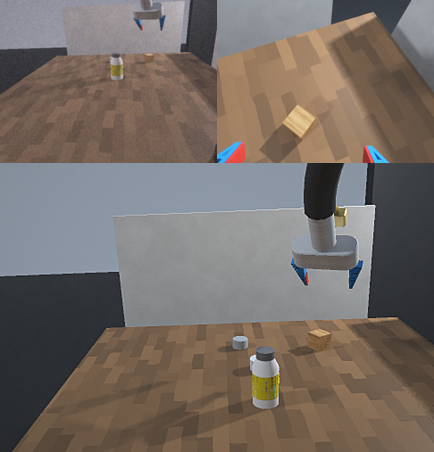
<question>How far is the spot at (220, 124) from me, looking through this camera? Answer in centimeters. Just the number.</question>
<answer>25.8</answer>
<question>What's the z-distance of the spot at (228, 68) from the camera? Answer in centimeters. Just the number.</question>
<answer>30.1</answer>
<question>Can you tell how far the block at (300, 122) is from the camera? Answer in centimeters. Just the number.</question>
<answer>23.0</answer>
<question>Tell me the distance from the viewpoint to the spot at (266, 142). Answer in centimeters. Just the number.</question>
<answer>24.9</answer>
<question>Is the distance from the camera to the spot at (284, 40) greater than the distance to the spot at (285, 24)? (Y/N)</question>
<answer>N</answer>
